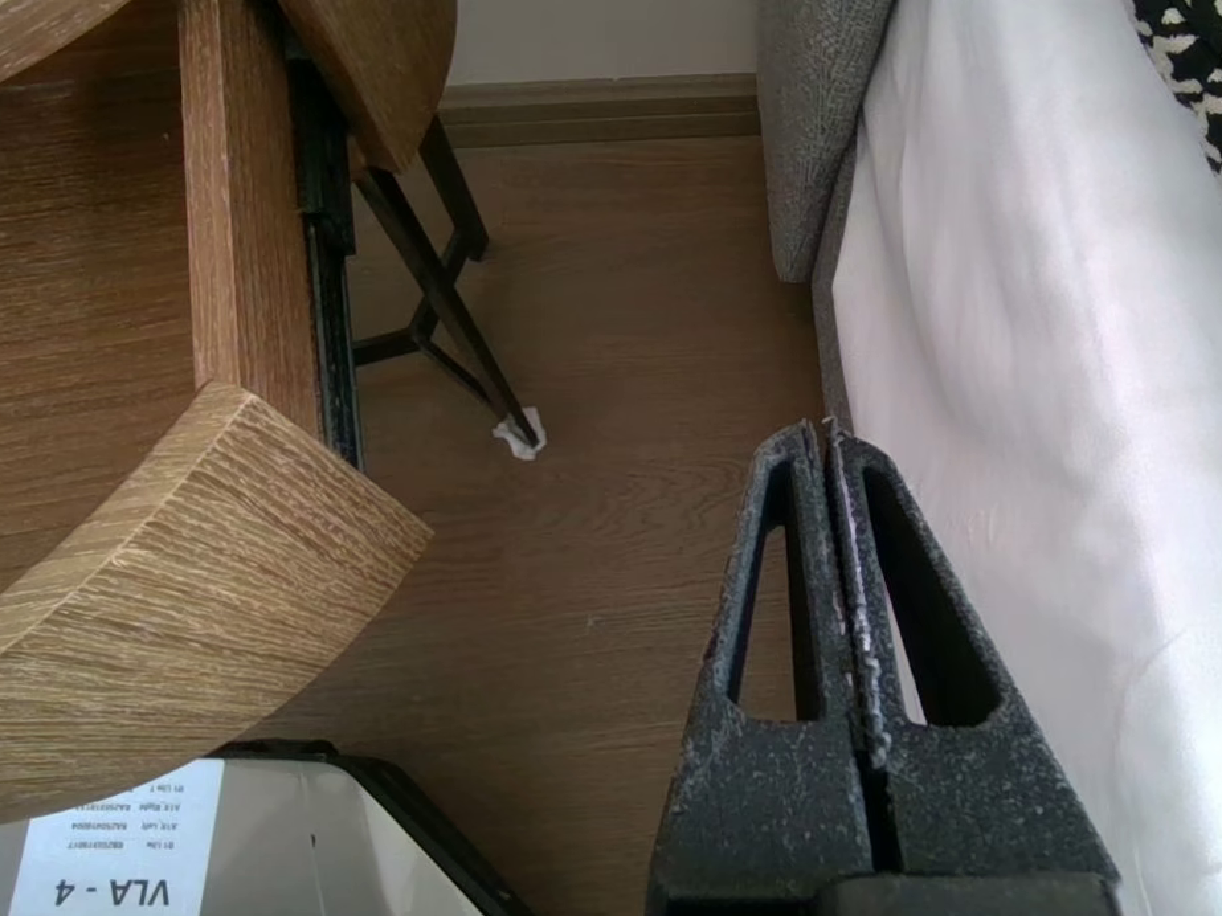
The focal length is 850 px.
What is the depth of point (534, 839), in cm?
72.5
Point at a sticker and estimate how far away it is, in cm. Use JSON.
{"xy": [111, 861], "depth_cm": 46.1}
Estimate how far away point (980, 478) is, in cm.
30.4
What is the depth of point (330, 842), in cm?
46.2
